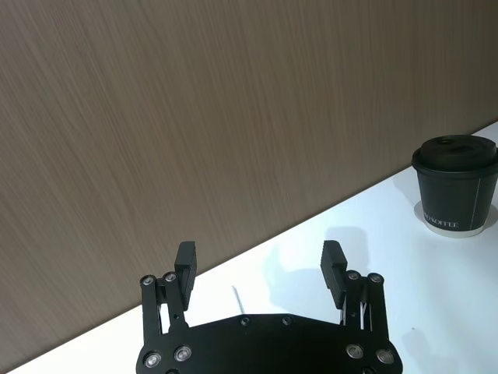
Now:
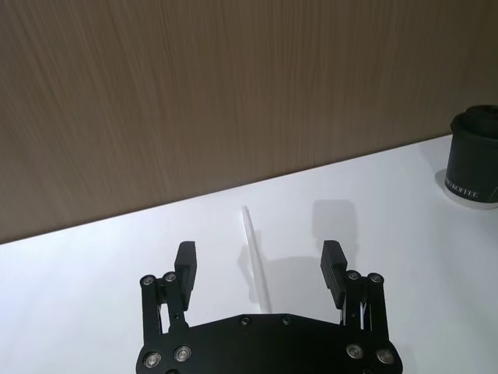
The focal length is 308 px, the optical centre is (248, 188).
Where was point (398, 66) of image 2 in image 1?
[352, 113]
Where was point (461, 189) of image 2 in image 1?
[440, 222]
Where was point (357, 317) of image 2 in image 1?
on the gripper
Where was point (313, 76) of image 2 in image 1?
[273, 141]
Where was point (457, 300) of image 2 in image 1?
[463, 351]
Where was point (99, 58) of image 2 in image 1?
[62, 174]
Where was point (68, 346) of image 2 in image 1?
out of view
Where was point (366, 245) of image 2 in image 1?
hidden
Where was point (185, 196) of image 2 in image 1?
hidden
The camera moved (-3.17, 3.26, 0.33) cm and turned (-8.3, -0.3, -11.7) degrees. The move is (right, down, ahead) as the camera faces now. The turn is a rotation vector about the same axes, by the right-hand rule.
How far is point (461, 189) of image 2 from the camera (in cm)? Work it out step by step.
Match in image 1: (440, 222)
Lens distortion: small
With the camera's turn undone = (440, 222) rotated by (8.3, 0.3, 11.7) degrees = (433, 216)
Disparity in x = 433 - 461 = -28 px
Pixels from centre = 433 - 248 = 185 px
Depth = (focal length × move right - pixels from centre × move ahead) / disparity = (308 × (-3.17) - 185 × 0.33) / (-28) = (-976.36 - 61.05) / (-28) = -1037.41 / (-28) = 37.1 cm
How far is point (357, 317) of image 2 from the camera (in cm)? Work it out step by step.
Match in image 1: it moves with the camera, so can't triangulate
Estimated depth ≈ 14.1 cm
